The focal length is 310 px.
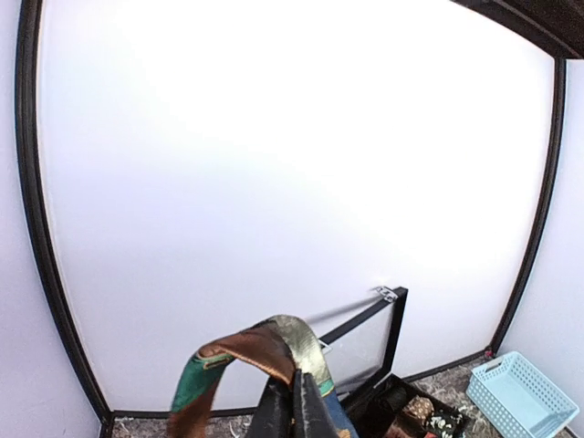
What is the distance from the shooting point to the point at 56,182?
0.42 metres

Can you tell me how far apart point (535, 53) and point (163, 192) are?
928 mm

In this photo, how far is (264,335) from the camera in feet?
0.36

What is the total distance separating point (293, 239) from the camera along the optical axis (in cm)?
54.9

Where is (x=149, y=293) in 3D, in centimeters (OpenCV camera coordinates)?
(-24.4, 13.2, 52.1)

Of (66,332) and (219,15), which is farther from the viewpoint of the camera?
(66,332)

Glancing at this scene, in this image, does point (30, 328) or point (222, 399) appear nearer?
point (30, 328)

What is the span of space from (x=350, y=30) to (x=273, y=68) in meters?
0.15

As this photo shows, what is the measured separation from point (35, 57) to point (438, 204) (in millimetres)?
806

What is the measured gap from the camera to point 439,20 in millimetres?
475

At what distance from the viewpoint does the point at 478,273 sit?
2.344 ft

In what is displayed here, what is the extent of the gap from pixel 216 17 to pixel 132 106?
18.7cm

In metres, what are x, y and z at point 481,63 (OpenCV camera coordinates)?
(0.424, -0.337, 0.523)

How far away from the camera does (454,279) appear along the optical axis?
0.69 metres

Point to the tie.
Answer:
[275,342]

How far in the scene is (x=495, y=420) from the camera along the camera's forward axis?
54.9cm

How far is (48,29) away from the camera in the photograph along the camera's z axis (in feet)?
1.12

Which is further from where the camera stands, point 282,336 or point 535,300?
point 535,300
